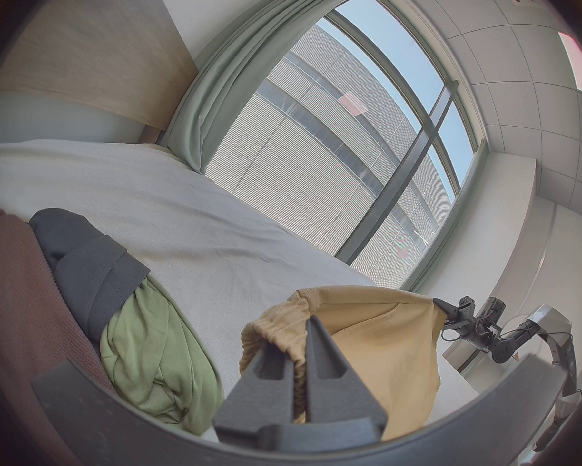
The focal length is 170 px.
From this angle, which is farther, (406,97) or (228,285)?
(406,97)

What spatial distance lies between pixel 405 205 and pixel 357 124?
2.855ft

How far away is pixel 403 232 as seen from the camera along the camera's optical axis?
1.465 m

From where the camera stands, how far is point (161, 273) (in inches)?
7.59

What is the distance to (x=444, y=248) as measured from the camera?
1.482 meters

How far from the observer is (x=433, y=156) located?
127.9 cm

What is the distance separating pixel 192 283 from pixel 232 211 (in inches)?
18.03

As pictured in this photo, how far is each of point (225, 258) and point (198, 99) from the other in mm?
821

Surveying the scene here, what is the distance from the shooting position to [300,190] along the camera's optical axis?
3.830ft

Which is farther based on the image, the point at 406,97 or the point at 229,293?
the point at 406,97

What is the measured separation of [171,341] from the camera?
0.362 ft

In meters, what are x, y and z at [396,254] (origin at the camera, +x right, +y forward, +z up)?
(1.083, 1.532, -0.230)

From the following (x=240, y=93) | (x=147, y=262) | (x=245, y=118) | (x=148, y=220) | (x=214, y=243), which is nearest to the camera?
(x=147, y=262)

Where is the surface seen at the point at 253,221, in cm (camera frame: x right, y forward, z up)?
(-16.4, 72.5, 4.9)

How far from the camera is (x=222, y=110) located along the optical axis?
731 mm

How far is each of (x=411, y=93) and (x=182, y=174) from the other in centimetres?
184.8

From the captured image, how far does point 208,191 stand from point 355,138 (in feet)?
3.676

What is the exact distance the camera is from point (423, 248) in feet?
5.250

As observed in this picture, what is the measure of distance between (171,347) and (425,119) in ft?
6.798

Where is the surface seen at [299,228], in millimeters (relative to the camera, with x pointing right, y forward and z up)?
(62, 1284, 37)

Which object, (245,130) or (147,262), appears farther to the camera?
(245,130)

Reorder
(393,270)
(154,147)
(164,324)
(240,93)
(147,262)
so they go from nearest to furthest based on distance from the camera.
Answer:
(164,324), (147,262), (154,147), (240,93), (393,270)

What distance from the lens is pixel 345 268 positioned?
1.152m
